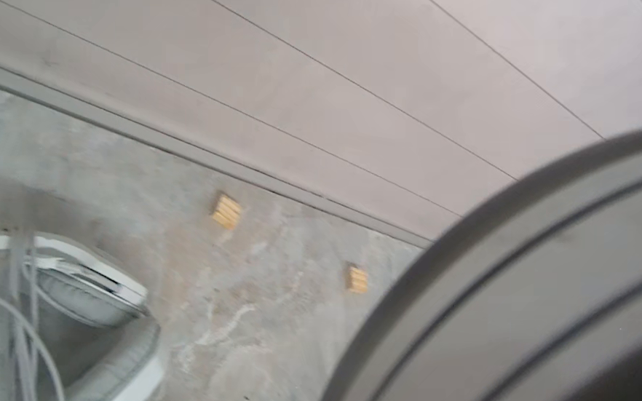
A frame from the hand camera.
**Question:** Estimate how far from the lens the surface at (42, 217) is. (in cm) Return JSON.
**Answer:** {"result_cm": 47.6}

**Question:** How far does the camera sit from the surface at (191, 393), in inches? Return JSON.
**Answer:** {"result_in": 20.3}

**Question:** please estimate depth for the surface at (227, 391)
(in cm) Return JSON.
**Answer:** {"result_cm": 54.2}

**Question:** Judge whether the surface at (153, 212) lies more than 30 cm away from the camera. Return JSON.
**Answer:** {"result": true}

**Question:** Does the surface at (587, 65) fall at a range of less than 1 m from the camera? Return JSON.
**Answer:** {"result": true}

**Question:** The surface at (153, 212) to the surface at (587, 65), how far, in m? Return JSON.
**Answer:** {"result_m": 0.531}

